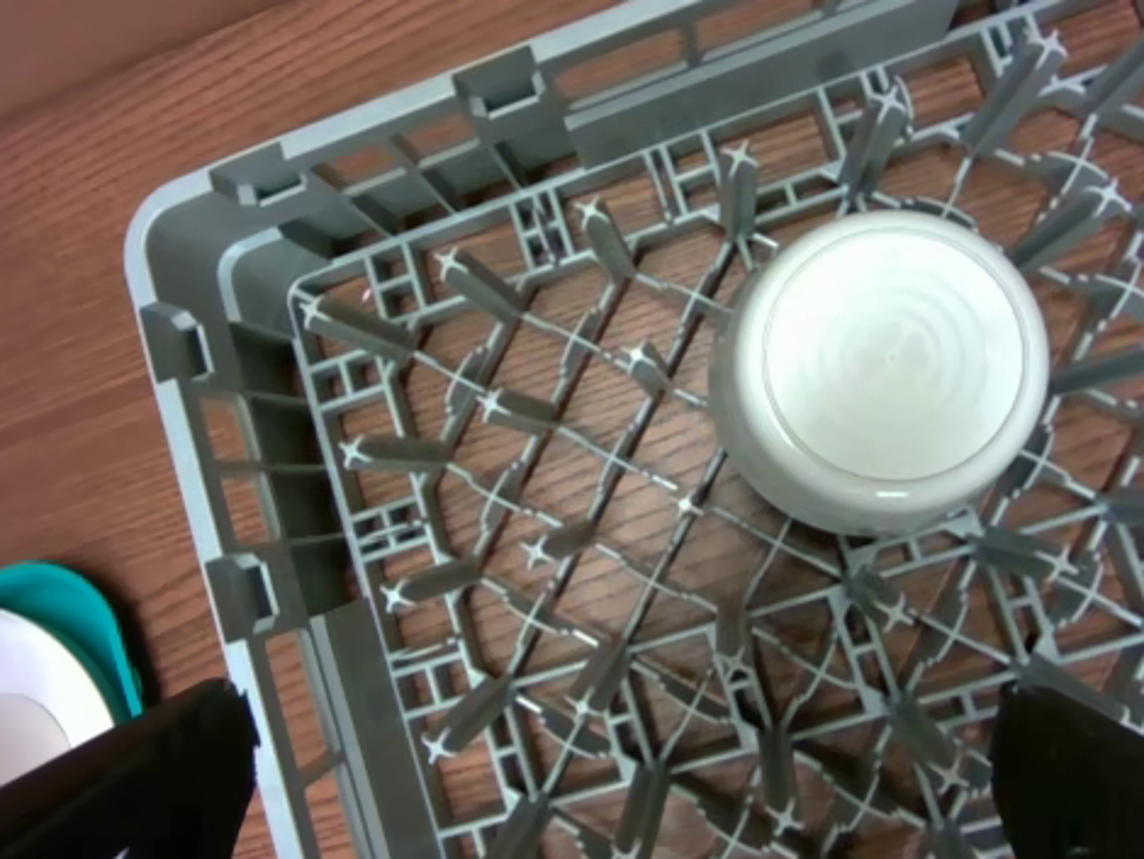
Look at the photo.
[INFO] the upturned white bowl near (884, 366) width, estimated: 4.4 in
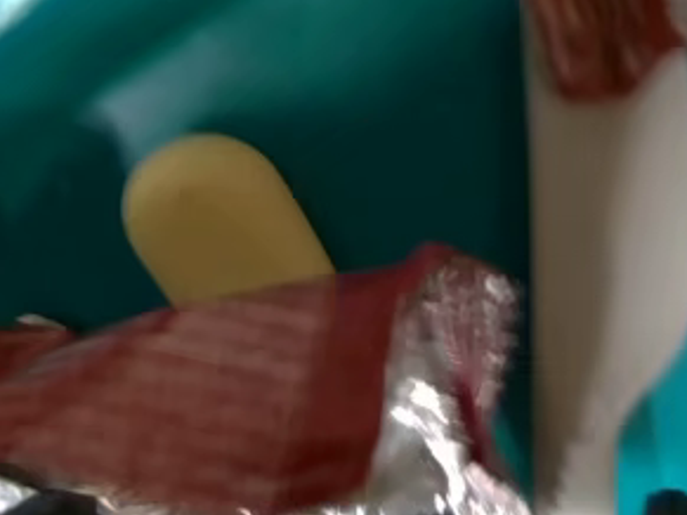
[INFO] the yellow spoon near (223, 223) width, estimated: 0.9 in
